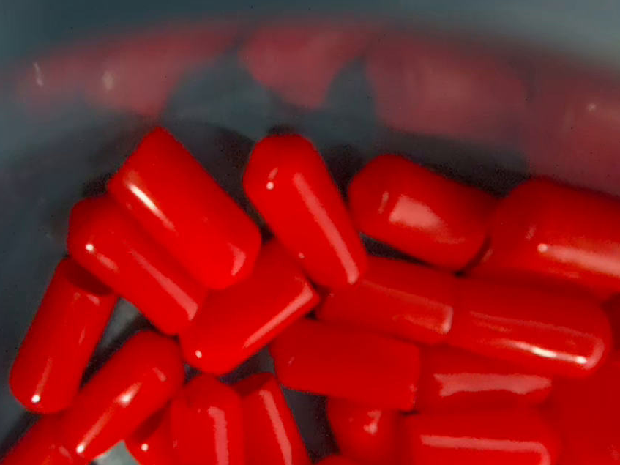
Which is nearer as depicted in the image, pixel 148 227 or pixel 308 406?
pixel 148 227

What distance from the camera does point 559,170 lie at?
0.078m

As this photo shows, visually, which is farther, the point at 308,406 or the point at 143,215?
the point at 308,406

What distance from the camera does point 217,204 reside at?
7.1 centimetres

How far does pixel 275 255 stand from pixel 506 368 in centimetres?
4.3

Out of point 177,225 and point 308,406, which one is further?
point 308,406

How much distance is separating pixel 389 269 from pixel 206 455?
4.0 cm

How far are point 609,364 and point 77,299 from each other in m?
0.084

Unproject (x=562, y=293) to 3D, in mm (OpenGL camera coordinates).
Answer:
(38, -9, -84)

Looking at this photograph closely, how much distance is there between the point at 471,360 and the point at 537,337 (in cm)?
1.0

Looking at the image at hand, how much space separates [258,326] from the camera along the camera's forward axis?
7.6 cm

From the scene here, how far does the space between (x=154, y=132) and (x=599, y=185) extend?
0.205ft

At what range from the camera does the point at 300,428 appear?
0.299 ft

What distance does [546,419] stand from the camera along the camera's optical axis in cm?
8.8

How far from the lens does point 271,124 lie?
2.92 inches

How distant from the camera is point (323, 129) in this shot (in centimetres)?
7.6

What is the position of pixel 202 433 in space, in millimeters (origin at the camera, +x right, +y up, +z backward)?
(-17, -29, -74)

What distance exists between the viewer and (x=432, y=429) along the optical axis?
0.083m

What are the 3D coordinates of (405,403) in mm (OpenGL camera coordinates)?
(15, -26, -82)

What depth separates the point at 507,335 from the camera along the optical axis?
3.28 inches
